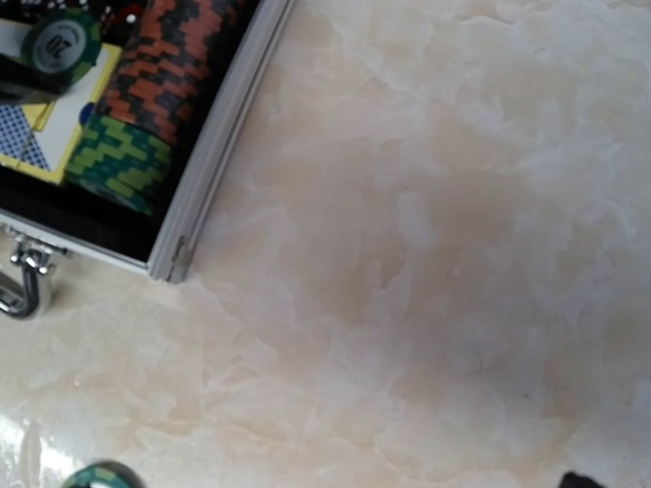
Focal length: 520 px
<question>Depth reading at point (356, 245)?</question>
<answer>Close to 21.2 cm.</answer>
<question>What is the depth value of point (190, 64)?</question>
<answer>Maybe 18.8 cm.</answer>
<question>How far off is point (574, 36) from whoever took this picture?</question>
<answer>That's 22.3 cm.</answer>
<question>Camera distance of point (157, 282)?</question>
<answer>Point (157, 282) sits about 21.3 cm away.</answer>
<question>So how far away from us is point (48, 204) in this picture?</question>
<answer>It's 18.5 cm away.</answer>
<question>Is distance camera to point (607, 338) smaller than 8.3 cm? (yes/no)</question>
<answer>No.</answer>
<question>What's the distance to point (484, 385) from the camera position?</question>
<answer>It's 20.0 cm away.</answer>
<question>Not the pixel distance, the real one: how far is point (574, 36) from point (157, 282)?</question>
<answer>I'd say 22.3 cm.</answer>
